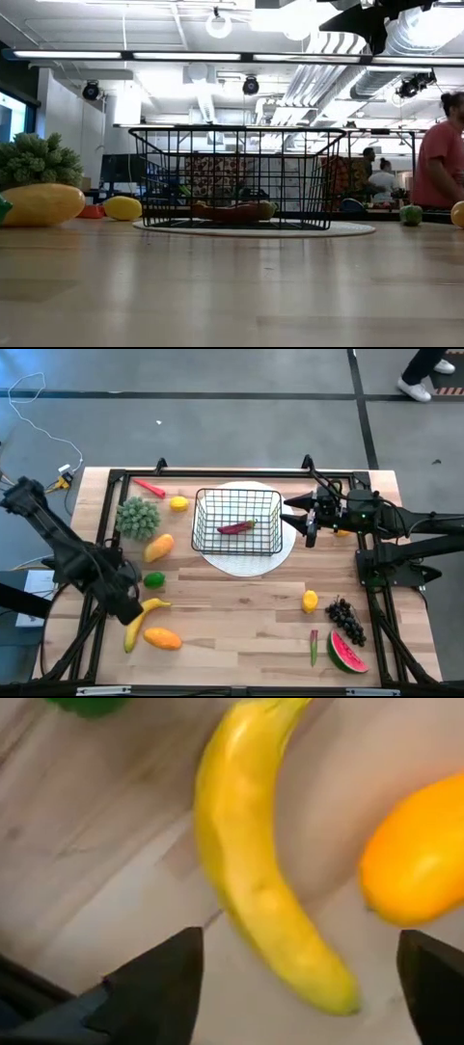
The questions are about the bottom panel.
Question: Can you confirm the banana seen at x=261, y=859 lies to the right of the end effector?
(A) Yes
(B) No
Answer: B

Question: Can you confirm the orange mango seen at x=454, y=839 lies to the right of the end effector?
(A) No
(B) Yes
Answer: B

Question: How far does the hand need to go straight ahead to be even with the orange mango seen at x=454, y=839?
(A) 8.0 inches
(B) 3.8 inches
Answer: B

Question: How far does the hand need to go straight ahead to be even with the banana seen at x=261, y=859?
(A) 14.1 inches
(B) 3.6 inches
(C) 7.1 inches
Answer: B

